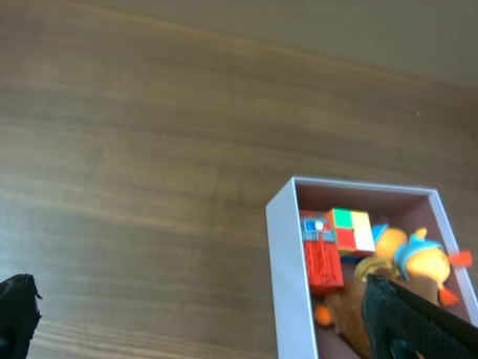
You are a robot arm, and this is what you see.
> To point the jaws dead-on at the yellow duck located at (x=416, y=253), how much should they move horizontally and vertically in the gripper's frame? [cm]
24.2 to the right, 17.8 down
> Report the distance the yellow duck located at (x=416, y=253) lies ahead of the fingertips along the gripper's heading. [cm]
23.0
